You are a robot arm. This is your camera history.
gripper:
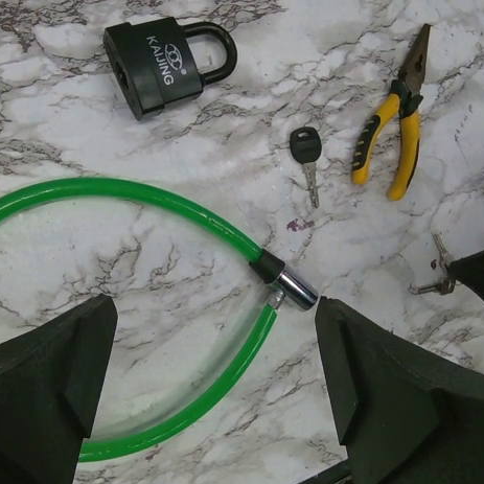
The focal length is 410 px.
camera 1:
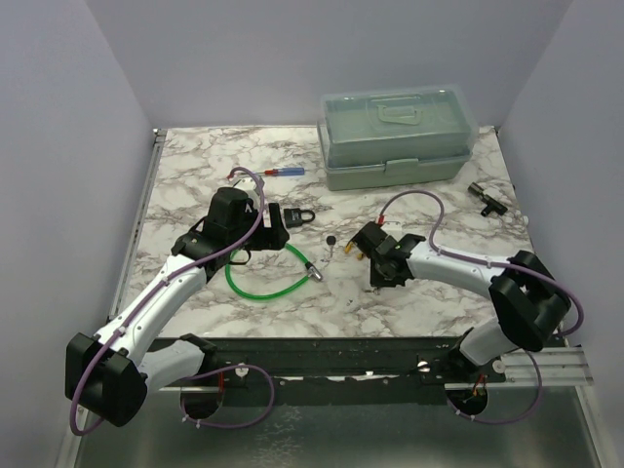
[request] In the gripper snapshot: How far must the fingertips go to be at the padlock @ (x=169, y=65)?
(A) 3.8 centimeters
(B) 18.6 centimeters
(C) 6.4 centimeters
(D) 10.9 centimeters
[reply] B
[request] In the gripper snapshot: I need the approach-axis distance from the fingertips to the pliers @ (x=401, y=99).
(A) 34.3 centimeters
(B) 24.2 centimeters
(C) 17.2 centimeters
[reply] B
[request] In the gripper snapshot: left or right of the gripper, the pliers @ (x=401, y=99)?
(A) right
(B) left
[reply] A
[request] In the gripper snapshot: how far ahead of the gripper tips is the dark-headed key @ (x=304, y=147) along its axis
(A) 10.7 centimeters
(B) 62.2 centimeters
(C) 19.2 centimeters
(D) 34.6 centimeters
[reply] C
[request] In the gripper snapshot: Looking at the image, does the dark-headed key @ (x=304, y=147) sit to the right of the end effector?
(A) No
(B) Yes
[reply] B
